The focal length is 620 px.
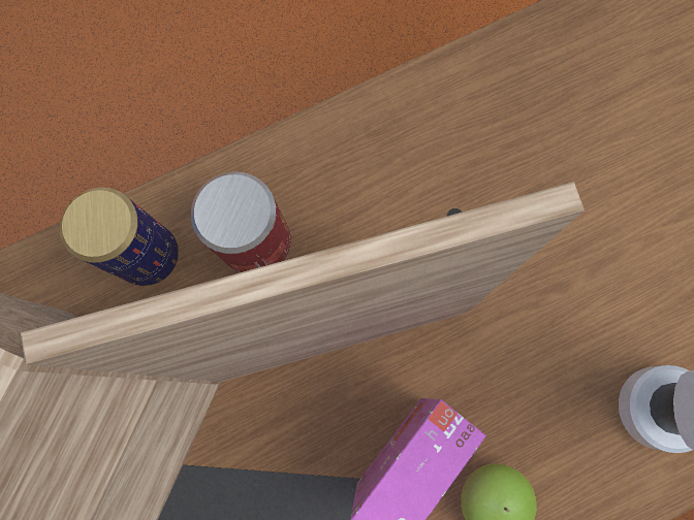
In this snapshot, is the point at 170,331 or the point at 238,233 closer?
the point at 170,331

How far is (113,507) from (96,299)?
0.660ft

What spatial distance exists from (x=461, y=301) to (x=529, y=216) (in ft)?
0.768

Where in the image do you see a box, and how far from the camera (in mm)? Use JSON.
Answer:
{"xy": [416, 464], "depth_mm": 419}

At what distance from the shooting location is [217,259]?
2.108 ft

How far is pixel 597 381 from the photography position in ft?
1.971

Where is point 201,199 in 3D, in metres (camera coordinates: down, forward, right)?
(-0.052, 0.541, -0.126)

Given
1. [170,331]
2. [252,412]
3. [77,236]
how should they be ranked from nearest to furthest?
[170,331] < [77,236] < [252,412]

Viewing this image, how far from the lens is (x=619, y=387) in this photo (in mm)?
599

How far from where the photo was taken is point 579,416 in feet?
1.950

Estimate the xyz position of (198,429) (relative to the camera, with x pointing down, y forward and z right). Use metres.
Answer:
(0.164, 0.605, -0.143)

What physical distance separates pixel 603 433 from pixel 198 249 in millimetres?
442

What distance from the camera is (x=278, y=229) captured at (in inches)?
22.11

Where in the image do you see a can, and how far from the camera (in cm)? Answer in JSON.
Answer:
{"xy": [118, 236], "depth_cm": 52.4}

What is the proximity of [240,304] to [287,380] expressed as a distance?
0.359 meters

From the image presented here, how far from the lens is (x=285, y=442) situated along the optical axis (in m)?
0.601

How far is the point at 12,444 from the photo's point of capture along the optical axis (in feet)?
1.417

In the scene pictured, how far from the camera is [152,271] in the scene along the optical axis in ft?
1.969

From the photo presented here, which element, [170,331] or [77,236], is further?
[77,236]
